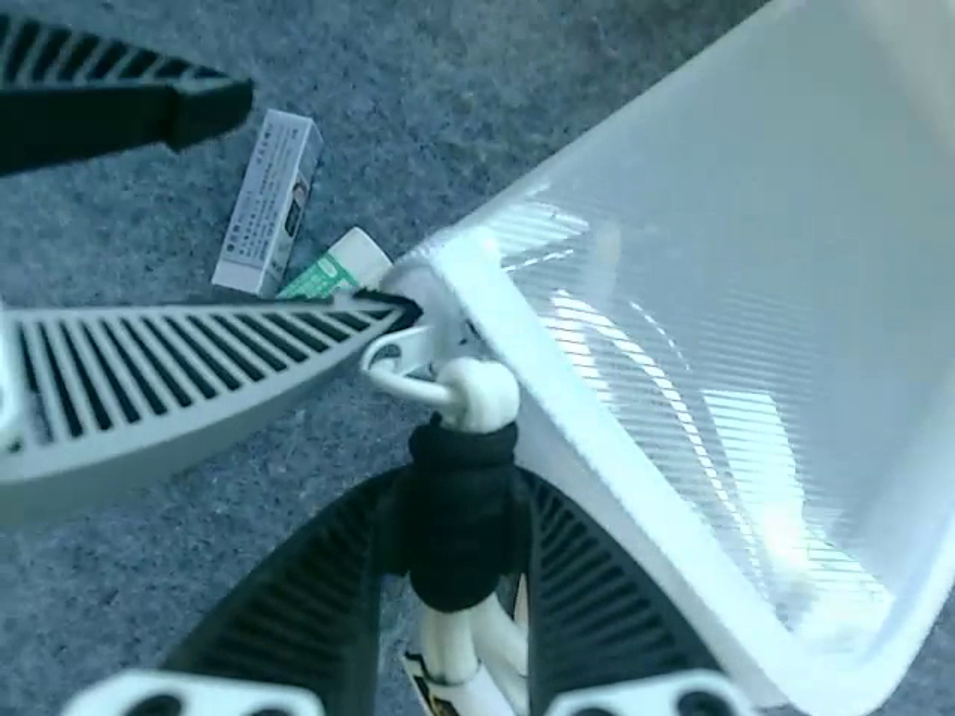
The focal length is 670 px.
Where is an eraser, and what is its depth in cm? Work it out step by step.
Position in the image: (269, 202)
Endpoints: (243, 291), (298, 116)
Size in the image = sqrt((298 - 243)**2 + (291 - 116)**2) = 183 px
Physical size ~ 6.1 cm
Depth = focal length * physical size / size in the image = 670 * 6.1 / 183 = 22.3 cm
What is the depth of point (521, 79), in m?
0.242
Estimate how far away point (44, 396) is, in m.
0.082
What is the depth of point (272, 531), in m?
0.208
